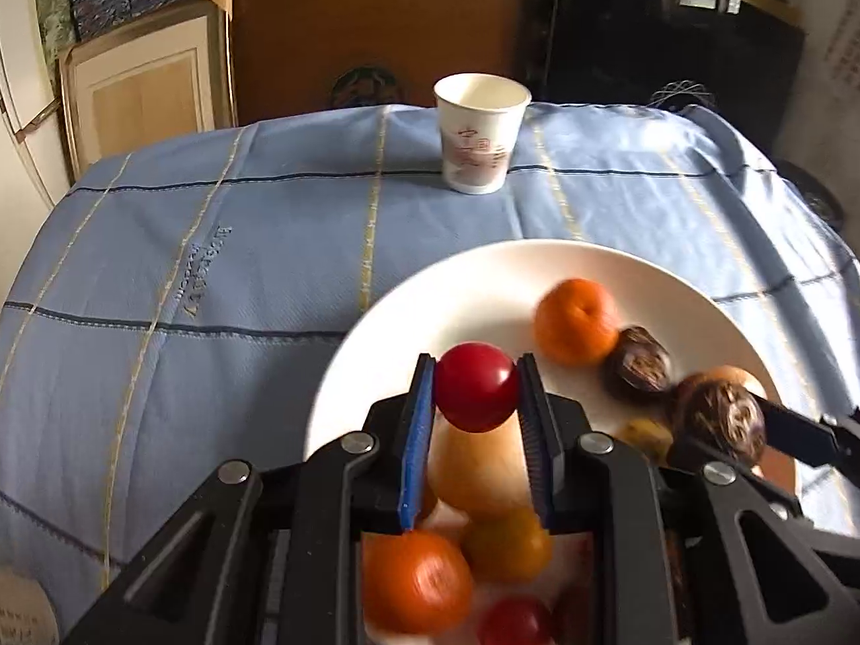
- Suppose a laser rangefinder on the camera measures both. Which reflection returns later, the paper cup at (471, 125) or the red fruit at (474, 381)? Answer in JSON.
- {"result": "the paper cup"}
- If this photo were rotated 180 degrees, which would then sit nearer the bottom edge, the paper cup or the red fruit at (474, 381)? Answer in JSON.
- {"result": "the paper cup"}
